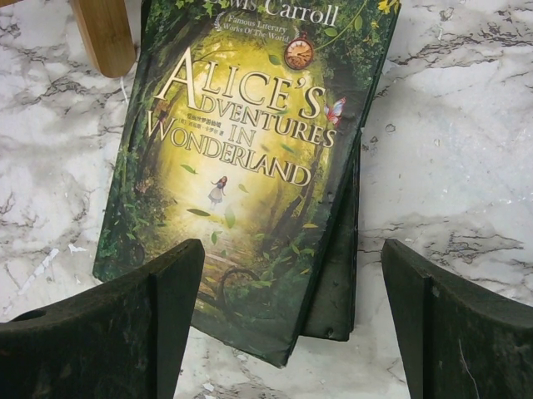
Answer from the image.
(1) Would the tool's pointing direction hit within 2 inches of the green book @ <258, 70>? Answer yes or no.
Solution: yes
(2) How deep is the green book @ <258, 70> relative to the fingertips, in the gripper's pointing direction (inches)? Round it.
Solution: around 4 inches
